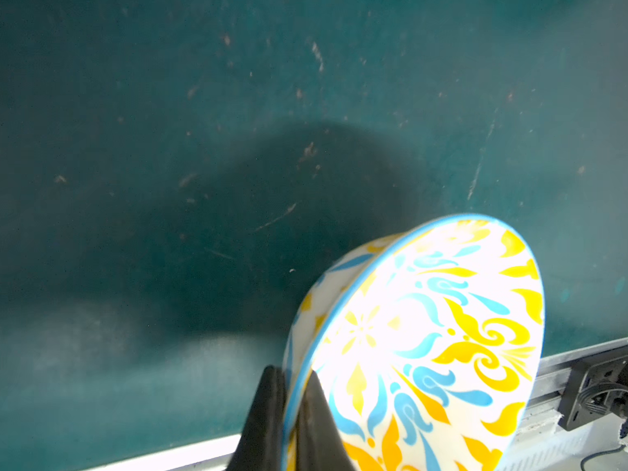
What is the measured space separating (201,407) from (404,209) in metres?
0.14

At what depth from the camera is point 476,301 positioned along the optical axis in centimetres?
13.4

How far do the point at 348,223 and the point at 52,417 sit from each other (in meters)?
0.14

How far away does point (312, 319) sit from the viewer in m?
0.08

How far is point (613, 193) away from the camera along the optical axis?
222 mm

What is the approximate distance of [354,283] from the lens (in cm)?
7.8

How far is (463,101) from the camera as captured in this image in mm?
144

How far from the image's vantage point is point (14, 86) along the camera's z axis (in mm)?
74

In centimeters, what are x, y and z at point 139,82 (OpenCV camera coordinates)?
(-5.9, -4.8, 8.7)

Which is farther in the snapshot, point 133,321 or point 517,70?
point 517,70

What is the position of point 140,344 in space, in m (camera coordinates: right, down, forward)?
(-0.071, 0.042, 0.107)

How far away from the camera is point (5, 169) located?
77 millimetres

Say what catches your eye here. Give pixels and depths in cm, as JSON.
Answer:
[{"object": "yellow-blue floral bowl", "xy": [434, 330], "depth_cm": 14.4}]

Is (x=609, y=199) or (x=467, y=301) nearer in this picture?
(x=467, y=301)

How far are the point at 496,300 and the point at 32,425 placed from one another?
19.7 cm

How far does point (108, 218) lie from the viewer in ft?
0.30

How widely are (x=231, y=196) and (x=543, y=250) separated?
21.6cm

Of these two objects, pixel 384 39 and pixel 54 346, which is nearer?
pixel 54 346
